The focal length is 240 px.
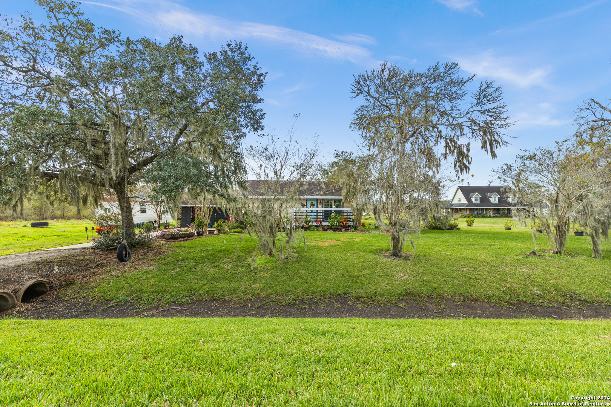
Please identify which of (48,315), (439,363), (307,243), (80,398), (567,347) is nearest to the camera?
(80,398)

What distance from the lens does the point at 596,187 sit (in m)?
9.05

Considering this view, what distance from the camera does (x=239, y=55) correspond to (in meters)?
9.94

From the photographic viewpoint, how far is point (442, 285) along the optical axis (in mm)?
7293

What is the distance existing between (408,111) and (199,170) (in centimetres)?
1161

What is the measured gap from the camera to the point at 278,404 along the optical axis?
5.79 feet

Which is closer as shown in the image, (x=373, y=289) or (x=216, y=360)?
(x=216, y=360)

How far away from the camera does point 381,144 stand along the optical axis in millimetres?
9727

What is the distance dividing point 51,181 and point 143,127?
428 cm

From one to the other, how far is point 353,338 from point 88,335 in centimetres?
385

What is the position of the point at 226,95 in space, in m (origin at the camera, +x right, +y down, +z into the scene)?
(-2.83, -3.83, 8.63)

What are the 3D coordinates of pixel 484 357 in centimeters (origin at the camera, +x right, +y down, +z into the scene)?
(190, 164, 259)

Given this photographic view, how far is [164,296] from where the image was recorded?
6836 mm

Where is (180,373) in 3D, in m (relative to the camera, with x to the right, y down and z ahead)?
(-1.14, 1.56, 2.21)

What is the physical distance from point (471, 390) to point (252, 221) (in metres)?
8.38

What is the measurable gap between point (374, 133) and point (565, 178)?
7733 mm

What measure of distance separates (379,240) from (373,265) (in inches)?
192

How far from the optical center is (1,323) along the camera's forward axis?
179 inches

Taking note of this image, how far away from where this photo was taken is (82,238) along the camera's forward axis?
15.8 metres

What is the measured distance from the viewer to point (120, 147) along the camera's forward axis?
337 inches

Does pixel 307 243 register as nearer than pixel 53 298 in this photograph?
No

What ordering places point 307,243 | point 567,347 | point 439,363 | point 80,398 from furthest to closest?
point 307,243 > point 567,347 > point 439,363 > point 80,398

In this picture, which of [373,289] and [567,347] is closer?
[567,347]
